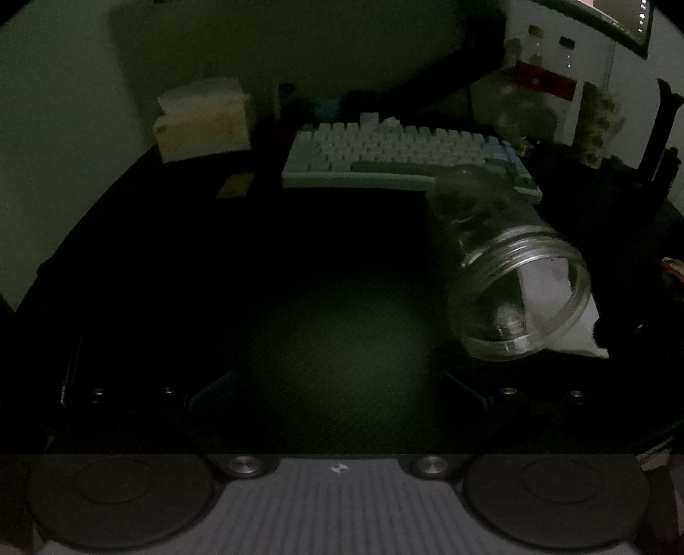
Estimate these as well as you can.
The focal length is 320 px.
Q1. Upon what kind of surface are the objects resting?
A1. The objects are resting on a dark, nearly black tabletop.

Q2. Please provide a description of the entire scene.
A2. The scene is a dimly lit desk with a dark surface, on which a clear, wide-mouthed jar lies on its side towards the right. A light-coloured keyboard stands behind it, with a tissue box to the left and bottles at the back right. Parts of the gripper are visible along the lower edge.

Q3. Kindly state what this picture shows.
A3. The picture shows a dark desk holding a transparent jar on its side, a keyboard, a tissue box and some bottles, viewed from above a gripper.

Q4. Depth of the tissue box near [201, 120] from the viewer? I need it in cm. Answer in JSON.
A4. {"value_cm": 34.7}

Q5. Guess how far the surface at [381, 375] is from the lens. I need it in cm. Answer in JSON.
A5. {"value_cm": 18.6}

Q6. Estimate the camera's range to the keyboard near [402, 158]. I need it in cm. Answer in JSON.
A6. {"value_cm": 33.1}

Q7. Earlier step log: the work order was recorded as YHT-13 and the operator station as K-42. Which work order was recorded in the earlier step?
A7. The recorded work order was YHT-13.

